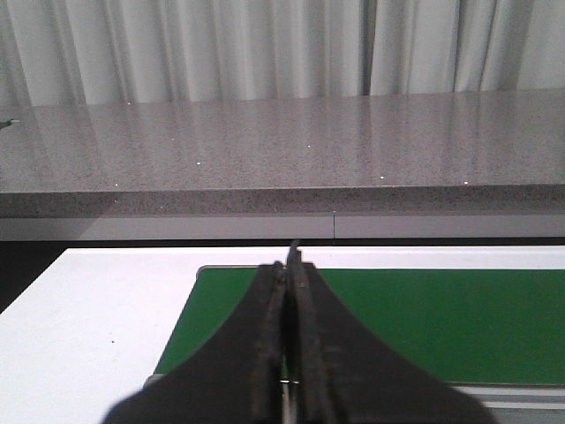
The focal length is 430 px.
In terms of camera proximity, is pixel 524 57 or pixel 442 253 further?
pixel 524 57

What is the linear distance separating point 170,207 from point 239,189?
106mm

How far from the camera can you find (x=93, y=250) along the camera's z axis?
2.174 feet

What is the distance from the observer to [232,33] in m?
1.184

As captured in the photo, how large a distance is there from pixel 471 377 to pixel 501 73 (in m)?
1.065

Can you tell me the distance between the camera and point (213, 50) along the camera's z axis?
1203mm

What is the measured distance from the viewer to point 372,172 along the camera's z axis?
64.2 cm

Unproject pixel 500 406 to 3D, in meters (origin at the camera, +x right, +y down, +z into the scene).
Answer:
(0.159, 0.157, 0.320)

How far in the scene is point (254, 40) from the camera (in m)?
1.189

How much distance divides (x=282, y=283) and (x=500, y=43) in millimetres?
1245

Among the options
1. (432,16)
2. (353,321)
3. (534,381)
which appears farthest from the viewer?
(432,16)

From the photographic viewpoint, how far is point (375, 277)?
1.455 ft

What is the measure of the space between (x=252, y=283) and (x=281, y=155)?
63.9 centimetres

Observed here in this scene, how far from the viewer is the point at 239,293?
17.10 inches

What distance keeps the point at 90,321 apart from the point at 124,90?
2.942 ft

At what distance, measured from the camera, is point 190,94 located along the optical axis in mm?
1218

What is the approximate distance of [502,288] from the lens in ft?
1.367

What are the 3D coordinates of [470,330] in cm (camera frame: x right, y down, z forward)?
(15.7, 11.6, 36.6)

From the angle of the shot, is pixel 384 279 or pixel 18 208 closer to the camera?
pixel 384 279

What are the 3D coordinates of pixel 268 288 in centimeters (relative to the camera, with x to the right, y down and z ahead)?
(-0.3, 2.2, 9.9)

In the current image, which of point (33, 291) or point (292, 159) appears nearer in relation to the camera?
point (33, 291)

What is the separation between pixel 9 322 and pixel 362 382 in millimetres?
574

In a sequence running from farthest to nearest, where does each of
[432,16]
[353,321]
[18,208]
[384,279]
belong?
[432,16], [18,208], [384,279], [353,321]
